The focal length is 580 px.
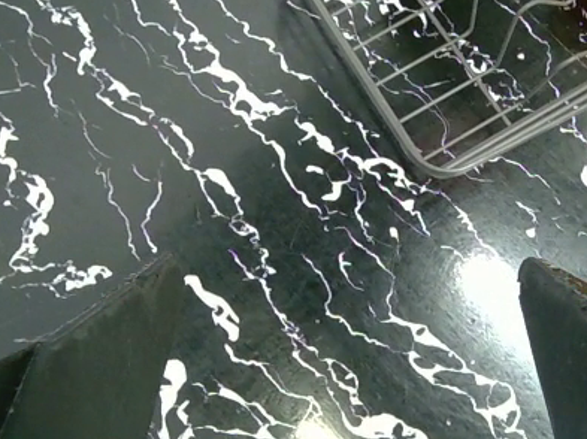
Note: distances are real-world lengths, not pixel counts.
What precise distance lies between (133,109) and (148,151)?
33 millimetres

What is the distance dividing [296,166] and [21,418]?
33.0cm

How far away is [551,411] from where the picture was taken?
0.302 ft

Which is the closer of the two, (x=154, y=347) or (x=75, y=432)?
(x=75, y=432)

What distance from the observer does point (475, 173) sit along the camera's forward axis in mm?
380

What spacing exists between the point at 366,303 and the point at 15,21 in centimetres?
32.9

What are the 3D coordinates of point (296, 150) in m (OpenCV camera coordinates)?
(0.003, -0.048, 0.399)

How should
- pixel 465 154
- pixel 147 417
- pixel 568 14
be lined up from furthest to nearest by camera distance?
pixel 568 14, pixel 465 154, pixel 147 417

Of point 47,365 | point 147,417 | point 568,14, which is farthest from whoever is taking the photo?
point 568,14

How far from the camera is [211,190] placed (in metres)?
0.402

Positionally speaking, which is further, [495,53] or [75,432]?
[495,53]

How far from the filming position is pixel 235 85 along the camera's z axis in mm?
414

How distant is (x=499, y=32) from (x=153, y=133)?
25.4cm

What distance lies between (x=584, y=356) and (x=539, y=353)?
1.3cm

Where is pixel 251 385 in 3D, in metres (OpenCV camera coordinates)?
(-0.025, 0.104, 0.375)

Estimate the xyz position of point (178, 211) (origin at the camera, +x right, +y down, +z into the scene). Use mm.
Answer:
(-76, -6, 402)

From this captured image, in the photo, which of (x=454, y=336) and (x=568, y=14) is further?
(x=568, y=14)

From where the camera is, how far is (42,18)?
1.453 ft

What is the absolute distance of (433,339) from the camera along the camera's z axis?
365mm

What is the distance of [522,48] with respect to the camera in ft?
1.281

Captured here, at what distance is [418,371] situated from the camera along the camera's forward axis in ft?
1.191

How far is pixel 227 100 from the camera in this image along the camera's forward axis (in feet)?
1.352

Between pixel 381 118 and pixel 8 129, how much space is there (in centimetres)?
26.3
